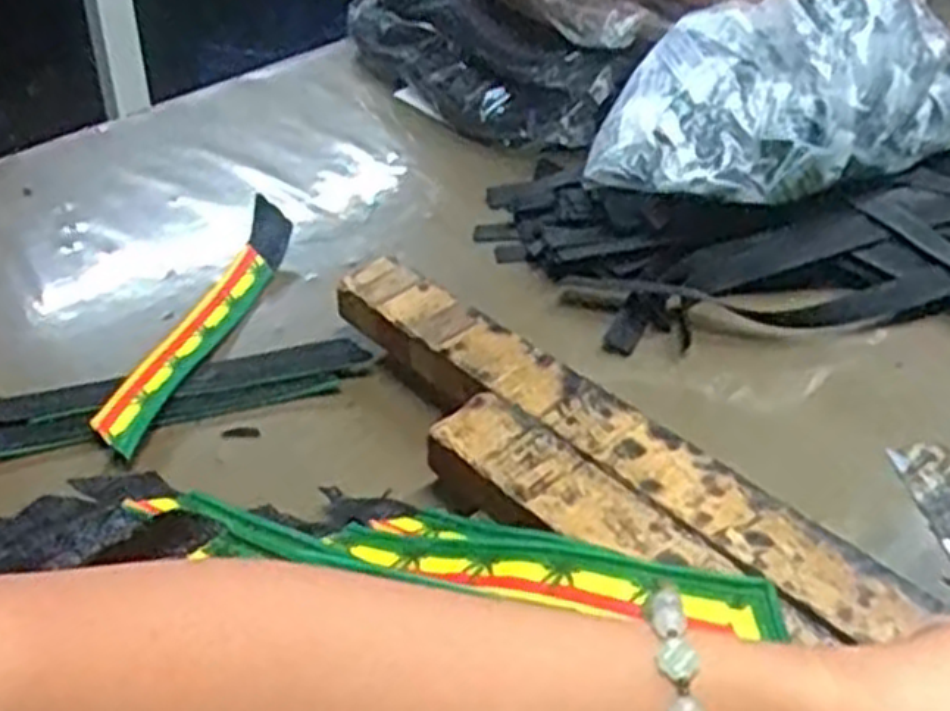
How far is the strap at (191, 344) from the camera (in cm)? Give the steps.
Edges: (283, 213), (109, 449)
True span ≈ 15.8 cm
Span in pixels = √((283 − 109)² + (449 − 213)²) = 293 px
Focal length ≈ 1050 px
Distance from the camera = focal length × true span / span in pixels = 1050 × 15.8 / 293 = 56.6 cm
